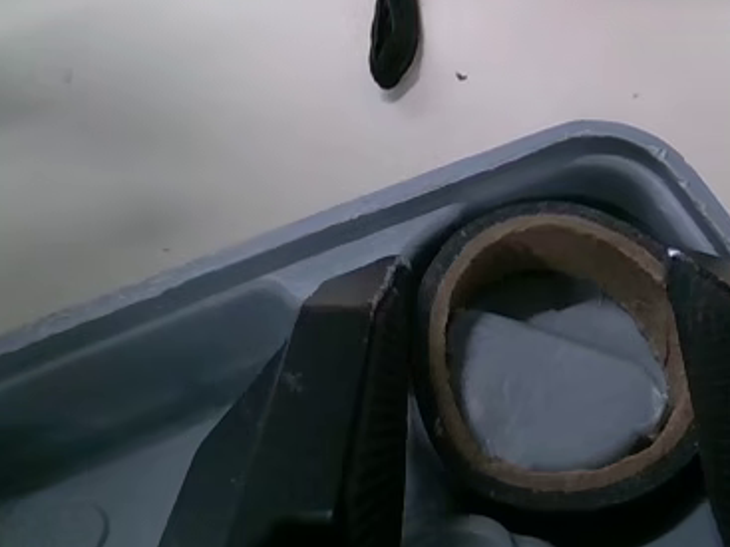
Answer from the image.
**Question:** How wide do my fingers need to spread to hold the black tape roll? (Unit: m) Tell me briefly.
**Answer:** roughly 0.035 m

**Question:** Find the depth of the black tape roll. (Unit: m) Tell me briefly.
**Answer:** Close to 0.109 m.

